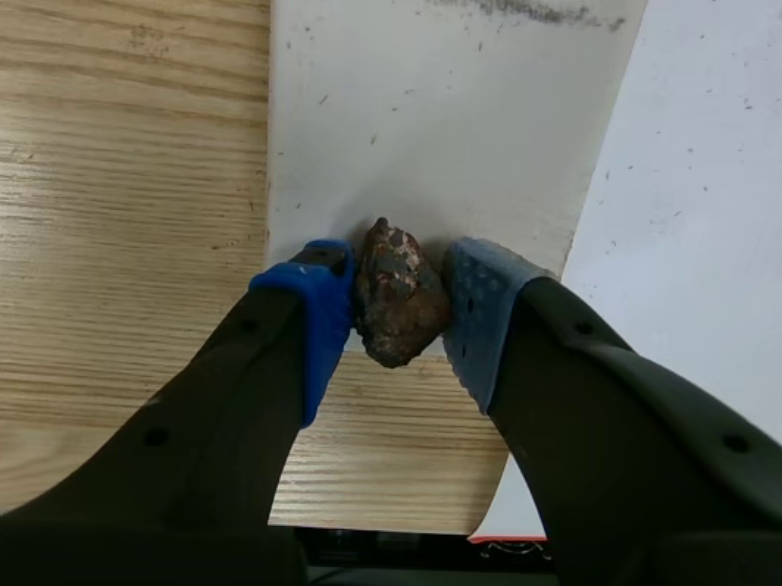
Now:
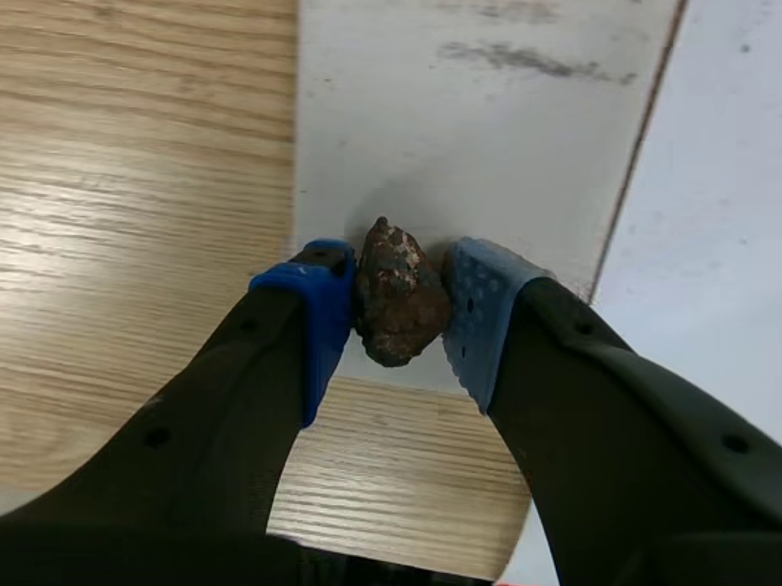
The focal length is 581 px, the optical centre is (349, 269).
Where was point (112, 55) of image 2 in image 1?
[44, 3]
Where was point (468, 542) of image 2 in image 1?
[444, 501]
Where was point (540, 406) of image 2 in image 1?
on the gripper
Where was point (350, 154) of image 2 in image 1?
[331, 111]
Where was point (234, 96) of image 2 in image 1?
[192, 50]
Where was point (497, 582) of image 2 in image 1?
[472, 535]
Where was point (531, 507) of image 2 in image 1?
[506, 460]
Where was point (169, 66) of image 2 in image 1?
[115, 16]
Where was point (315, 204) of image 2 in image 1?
[292, 167]
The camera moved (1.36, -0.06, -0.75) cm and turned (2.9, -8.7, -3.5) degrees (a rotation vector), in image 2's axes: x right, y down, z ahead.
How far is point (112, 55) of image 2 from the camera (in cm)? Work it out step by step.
Match in image 1: (44, 3)
Lens distortion: small
With the camera's turn undone = (44, 3) rotated by (-2.9, 8.7, 3.5) degrees = (168, 39)
Shift in x = 168 - 112 = 56 px
Pixels from centre = 168 - 349 = -181 px
Depth = (focal length · move right - pixels from centre · move ahead) / shift = (581 · 1.36 - (-181) · (-0.75)) / 56 = (790.16 - 135.75) / 56 = 654.41 / 56 = 11.7 cm
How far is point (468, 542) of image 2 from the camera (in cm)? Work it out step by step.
Match in image 1: (444, 501)
Lens distortion: small
With the camera's turn undone = (444, 501) rotated by (-2.9, 8.7, 3.5) degrees = (524, 554)
Shift in x = 524 - 468 = 56 px
Pixels from centre = 524 - 349 = 175 px
Depth = (focal length · move right - pixels from centre · move ahead) / shift = (581 · 1.36 - 175 · (-0.75)) / 56 = (790.16 - (-131.25)) / 56 = 921.41 / 56 = 16.5 cm
